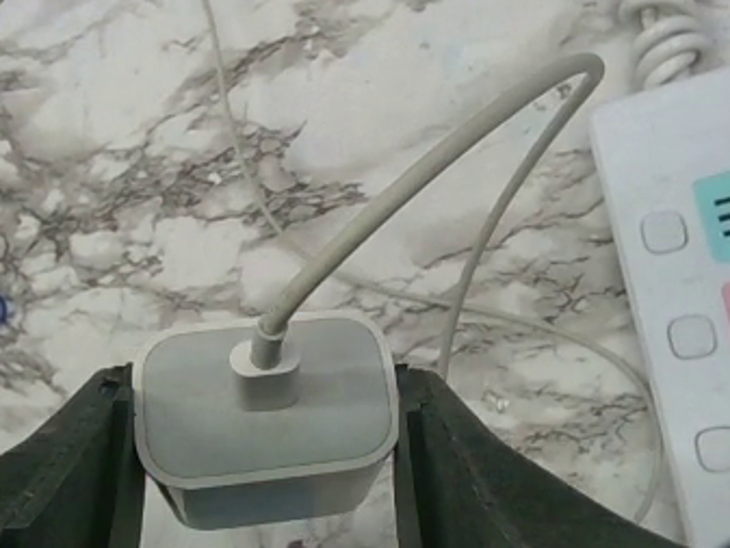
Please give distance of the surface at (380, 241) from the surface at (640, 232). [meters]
Approximately 0.125 meters.
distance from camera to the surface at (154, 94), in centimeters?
48.6 centimeters from the camera.
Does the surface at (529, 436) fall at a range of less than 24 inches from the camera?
Yep.
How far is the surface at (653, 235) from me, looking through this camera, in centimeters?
Its depth is about 33.7 centimeters.
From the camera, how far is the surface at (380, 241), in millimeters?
It's about 414 millimeters away.
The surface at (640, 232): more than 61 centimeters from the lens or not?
Nope.
